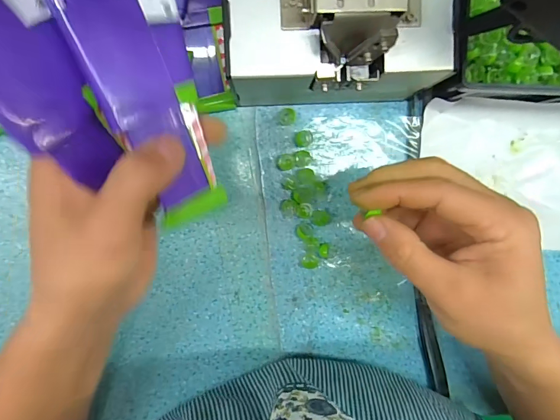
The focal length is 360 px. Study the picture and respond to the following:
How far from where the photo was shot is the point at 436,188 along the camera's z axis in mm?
176

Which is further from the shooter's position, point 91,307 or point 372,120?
point 372,120

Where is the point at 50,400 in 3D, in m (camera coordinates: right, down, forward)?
(-0.127, 0.106, 0.198)

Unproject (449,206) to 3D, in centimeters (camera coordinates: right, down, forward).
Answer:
(8.3, -0.2, 17.6)

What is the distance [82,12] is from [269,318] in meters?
0.229

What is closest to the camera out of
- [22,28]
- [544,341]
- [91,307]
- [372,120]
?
[22,28]

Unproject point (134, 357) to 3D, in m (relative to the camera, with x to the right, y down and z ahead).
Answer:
(-0.116, 0.117, 0.284)

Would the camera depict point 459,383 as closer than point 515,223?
No

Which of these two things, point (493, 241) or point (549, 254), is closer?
point (493, 241)

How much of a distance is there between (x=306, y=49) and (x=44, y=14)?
0.118m

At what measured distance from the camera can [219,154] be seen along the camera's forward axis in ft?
0.886

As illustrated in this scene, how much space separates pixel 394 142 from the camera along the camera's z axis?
0.274m

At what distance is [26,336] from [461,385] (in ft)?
1.014

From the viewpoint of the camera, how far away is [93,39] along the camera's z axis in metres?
0.149

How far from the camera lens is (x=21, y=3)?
138 mm

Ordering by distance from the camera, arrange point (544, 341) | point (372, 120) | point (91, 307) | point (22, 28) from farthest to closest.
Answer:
point (372, 120) > point (544, 341) > point (91, 307) > point (22, 28)

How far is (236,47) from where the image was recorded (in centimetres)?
18.8

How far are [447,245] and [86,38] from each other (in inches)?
8.33

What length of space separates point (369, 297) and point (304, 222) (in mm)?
81

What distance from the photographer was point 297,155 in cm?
26.8

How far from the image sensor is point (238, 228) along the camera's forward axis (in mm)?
278

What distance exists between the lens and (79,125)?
0.158 m

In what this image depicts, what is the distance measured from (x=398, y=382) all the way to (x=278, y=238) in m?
0.152
